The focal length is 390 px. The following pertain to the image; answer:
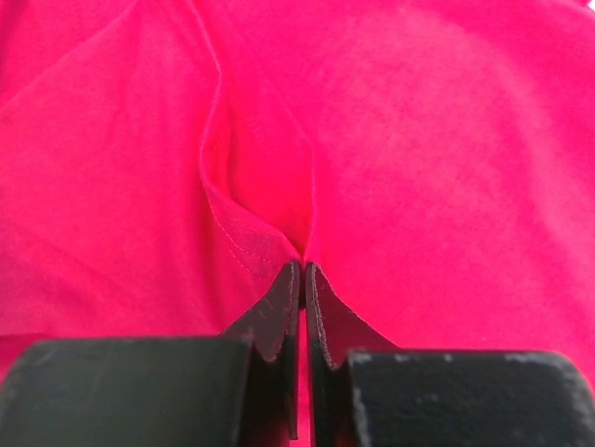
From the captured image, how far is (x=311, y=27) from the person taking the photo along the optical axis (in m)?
0.167

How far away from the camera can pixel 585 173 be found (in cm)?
17.8

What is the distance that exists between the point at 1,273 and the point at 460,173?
0.680 ft

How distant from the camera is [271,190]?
168mm

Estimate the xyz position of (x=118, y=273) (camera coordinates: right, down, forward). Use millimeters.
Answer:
(-79, 22, 171)

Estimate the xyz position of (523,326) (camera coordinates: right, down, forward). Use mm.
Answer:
(110, 50, 183)

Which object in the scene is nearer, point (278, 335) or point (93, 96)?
point (278, 335)

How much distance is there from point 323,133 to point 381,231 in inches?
2.00

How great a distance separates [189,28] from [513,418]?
0.579ft

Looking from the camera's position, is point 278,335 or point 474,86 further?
point 474,86

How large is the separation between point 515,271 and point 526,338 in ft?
0.113

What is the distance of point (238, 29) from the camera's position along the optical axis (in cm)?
16.5

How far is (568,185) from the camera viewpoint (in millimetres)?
179

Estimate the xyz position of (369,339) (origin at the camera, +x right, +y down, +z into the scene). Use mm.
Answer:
(6, 10, 34)

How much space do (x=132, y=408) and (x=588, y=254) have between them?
218 millimetres

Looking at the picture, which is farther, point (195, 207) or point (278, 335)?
point (195, 207)

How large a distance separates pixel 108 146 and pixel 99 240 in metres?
0.041

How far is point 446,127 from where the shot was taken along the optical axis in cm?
17.4

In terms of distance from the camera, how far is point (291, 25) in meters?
0.167

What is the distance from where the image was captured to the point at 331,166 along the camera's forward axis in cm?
17.0

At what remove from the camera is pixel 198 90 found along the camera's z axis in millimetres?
165
